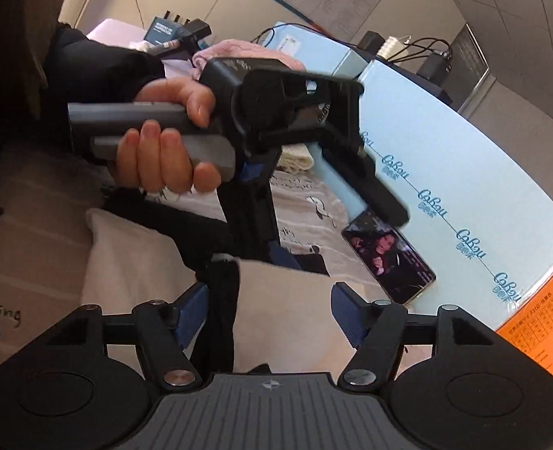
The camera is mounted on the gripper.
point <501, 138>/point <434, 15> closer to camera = Point <434, 15>
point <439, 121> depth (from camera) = 16.4 inches
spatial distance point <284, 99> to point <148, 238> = 5.9 inches
